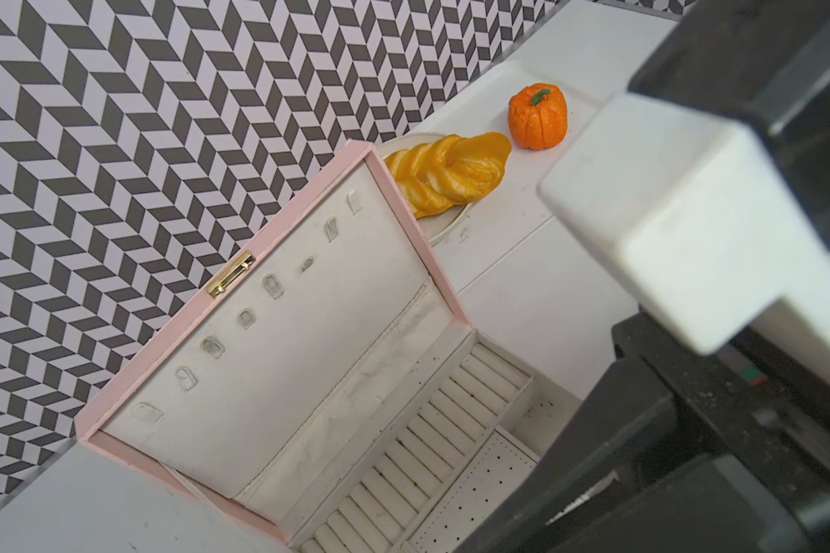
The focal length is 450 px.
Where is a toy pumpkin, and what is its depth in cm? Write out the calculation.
Position in the image: (540, 111)
Edge pixels: (508, 119), (567, 113)
Size in the image = √((567 − 508)² + (119 − 113)²) = 59 px
Actual size ≈ 6.9 cm
Distance = focal length × actual size / size in the image = 450 × 6.9 / 59 = 52.6 cm
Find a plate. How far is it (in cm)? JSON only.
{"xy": [437, 226], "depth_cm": 55.9}
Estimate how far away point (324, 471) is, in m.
0.397
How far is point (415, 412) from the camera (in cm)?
39.9
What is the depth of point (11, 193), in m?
0.446
